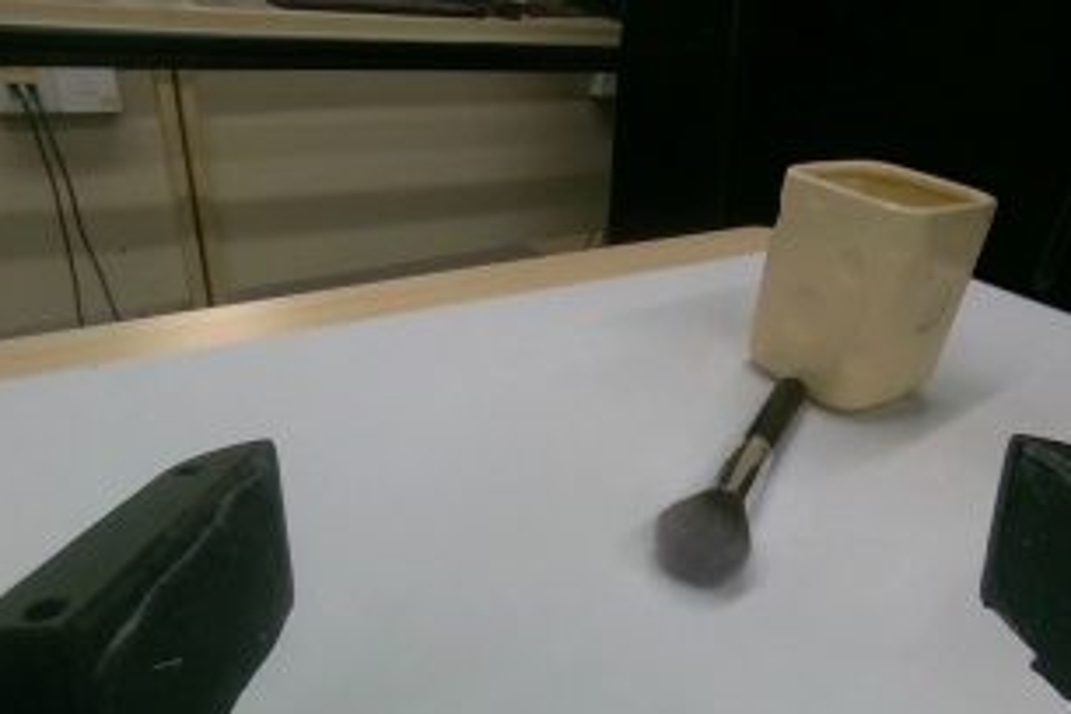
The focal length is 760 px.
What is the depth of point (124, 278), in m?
1.343
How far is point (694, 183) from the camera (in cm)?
145.6
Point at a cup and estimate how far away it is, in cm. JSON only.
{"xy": [883, 225], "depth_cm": 33.8}
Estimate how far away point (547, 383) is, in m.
0.392
